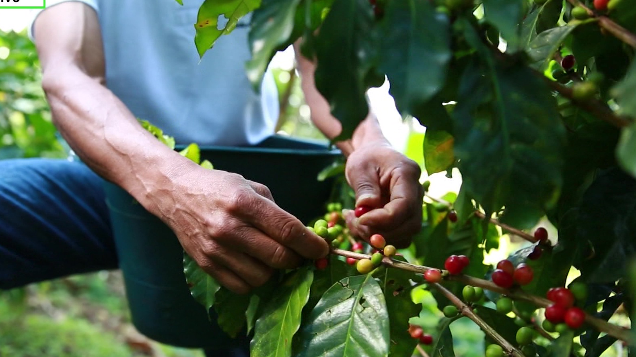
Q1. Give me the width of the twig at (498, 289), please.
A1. 6mm

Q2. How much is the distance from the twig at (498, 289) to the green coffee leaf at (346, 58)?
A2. 234mm

